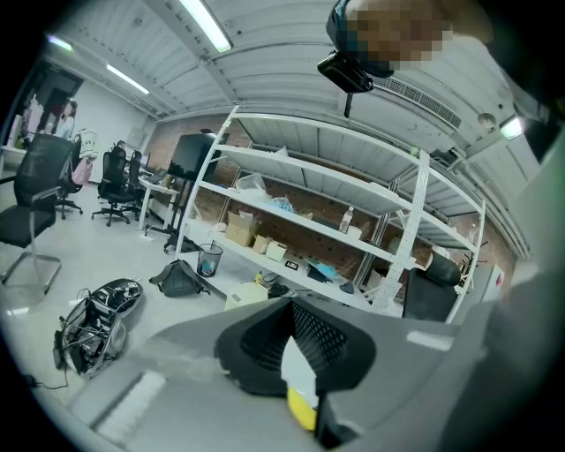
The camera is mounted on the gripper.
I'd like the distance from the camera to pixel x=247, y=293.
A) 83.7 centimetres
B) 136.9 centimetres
A
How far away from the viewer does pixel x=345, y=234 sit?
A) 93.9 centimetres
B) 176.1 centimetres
A
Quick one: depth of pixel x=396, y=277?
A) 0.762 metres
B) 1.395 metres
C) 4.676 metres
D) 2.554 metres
A
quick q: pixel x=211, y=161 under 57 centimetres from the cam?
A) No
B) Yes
A
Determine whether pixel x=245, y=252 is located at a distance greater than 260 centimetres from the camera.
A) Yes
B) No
B
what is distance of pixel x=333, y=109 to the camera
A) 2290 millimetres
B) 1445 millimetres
B
